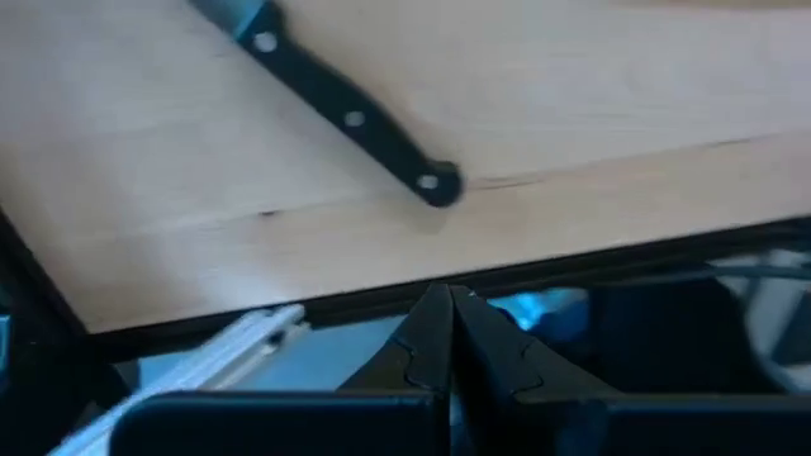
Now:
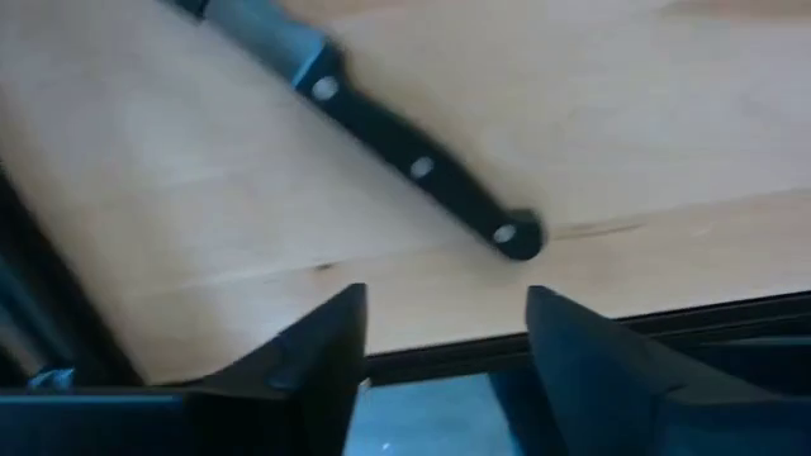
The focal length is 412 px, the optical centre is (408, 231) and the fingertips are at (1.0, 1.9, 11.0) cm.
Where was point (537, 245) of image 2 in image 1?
[457, 193]
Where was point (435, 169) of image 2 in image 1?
[366, 122]
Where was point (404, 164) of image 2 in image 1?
[338, 117]
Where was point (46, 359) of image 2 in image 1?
out of view
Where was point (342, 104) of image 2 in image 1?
[280, 57]
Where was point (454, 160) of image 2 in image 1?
[384, 115]
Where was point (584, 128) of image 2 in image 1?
[495, 93]
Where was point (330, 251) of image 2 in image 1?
[273, 199]
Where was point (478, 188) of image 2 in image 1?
[404, 141]
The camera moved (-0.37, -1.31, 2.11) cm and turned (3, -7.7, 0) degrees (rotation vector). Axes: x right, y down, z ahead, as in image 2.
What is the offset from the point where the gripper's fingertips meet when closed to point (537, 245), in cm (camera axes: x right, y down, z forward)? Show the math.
Same point in image 1: (457, 193)
Lens distortion: small
Without the rotation = (457, 193) rotated by (-3, 7.7, 0) degrees = (514, 214)
Parallax in y = 214 - 245 = -31 px
Pixels from centre = 214 - 231 = -17 px
Depth = (focal length · move down - pixels from centre · move ahead) / parallax = (412 · (-1.31) - (-17) · 2.11) / (-31) = (-539.72 - (-35.87)) / (-31) = -503.85 / (-31) = 16.3 cm
Right of the camera = (x - centre x) · depth / focal length = (537 - 408) · 16.3 / 412 = 5.1 cm
Down from the camera = (y - centre y) · depth / focal length = (245 - 231) · 16.3 / 412 = 0.6 cm
Offset = (right, down, depth) - fingertips = (5.1, 0.6, 16.3) - (1.0, 1.9, 11.0) = (4.1, -1.3, 5.3) cm
Is that point where the fingertips would close? no
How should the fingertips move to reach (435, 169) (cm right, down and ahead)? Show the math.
Same point in image 1: (366, 122)
Lens distortion: small
Without the rotation = (366, 122) rotated by (-3, 7.7, 0) degrees = (422, 145)
Parallax in y = 145 - 169 = -24 px
Pixels from centre = 145 - 231 = -86 px
Depth = (focal length · move down - pixels from centre · move ahead) / parallax = (412 · (-1.31) - (-86) · 2.11) / (-24) = (-539.72 - (-181.46)) / (-24) = -358.26 / (-24) = 14.9 cm
Right of the camera = (x - centre x) · depth / focal length = (435 - 408) · 14.9 / 412 = 1.0 cm
Down from the camera = (y - centre y) · depth / focal length = (169 - 231) · 14.9 / 412 = -2.2 cm
Offset = (right, down, depth) - fingertips = (1.0, -2.2, 14.9) - (1.0, 1.9, 11.0) = (0.0, -4.1, 3.9) cm
Is that point where the fingertips would close? no
